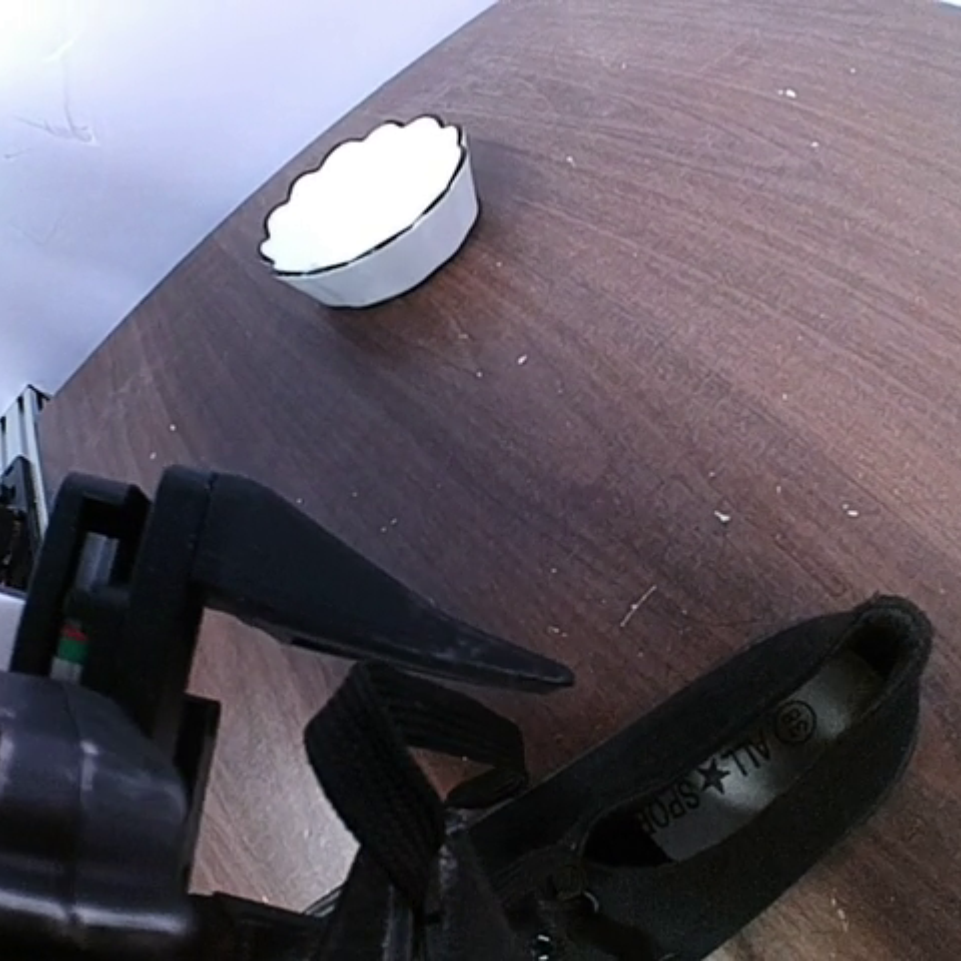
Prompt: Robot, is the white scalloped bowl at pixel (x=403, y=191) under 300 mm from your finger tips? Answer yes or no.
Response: No.

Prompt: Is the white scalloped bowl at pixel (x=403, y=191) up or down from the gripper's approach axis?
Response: Up.

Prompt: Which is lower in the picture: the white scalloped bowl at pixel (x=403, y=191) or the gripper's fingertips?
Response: The gripper's fingertips.

